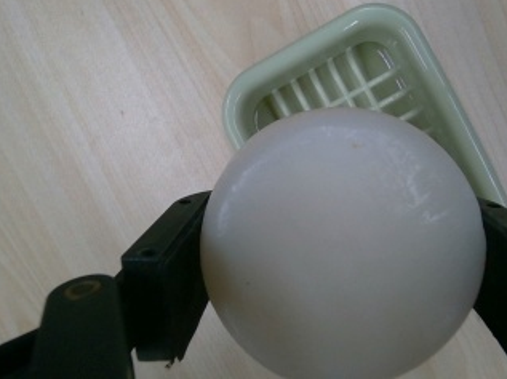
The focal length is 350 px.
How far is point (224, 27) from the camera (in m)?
0.165
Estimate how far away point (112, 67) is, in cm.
16.9
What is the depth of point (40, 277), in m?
0.179
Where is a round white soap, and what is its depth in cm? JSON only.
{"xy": [343, 240], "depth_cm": 7.1}
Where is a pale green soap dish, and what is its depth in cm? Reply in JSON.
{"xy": [362, 63], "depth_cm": 14.3}
